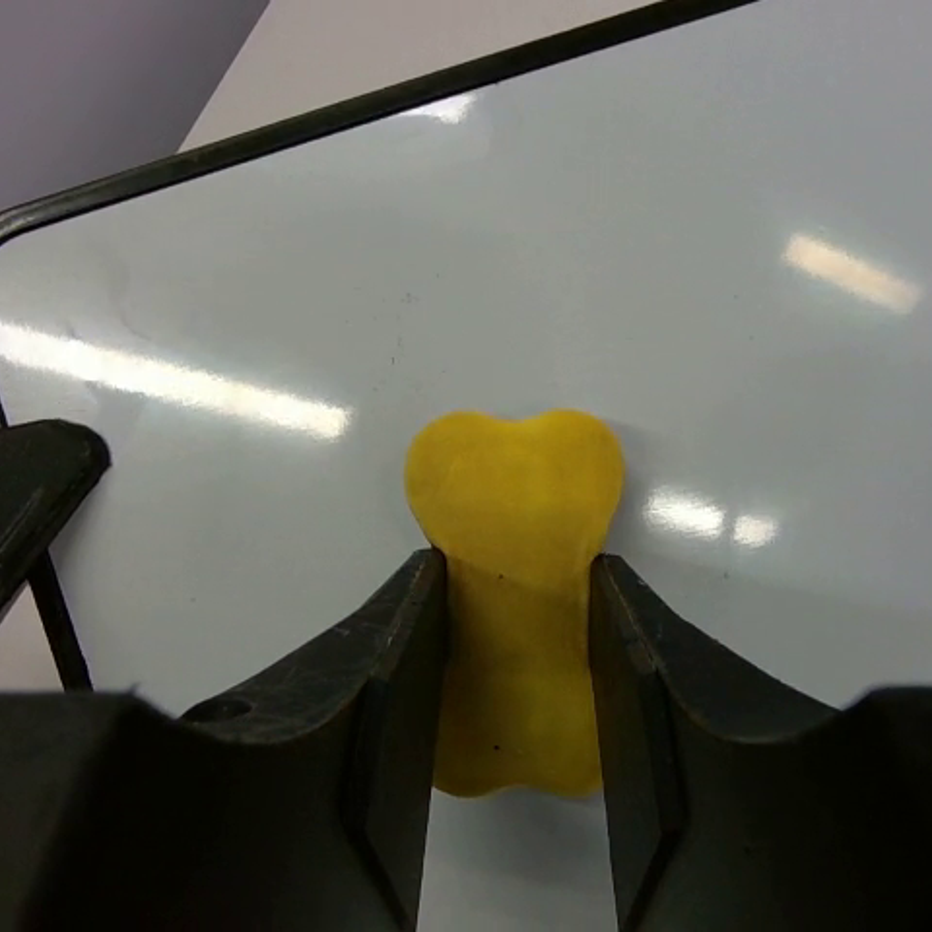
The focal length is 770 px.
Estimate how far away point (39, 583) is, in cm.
17.1
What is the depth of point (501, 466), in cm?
13.4
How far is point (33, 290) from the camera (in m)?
0.164
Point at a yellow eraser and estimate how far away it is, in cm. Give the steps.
Pixel: (515, 476)
Endpoints: (514, 420), (514, 787)
Span in pixels = 787 - 420 = 367 px
Actual span: about 6.9 cm
Depth = focal length * actual span / span in pixels = 770 * 6.9 / 367 = 14.5 cm
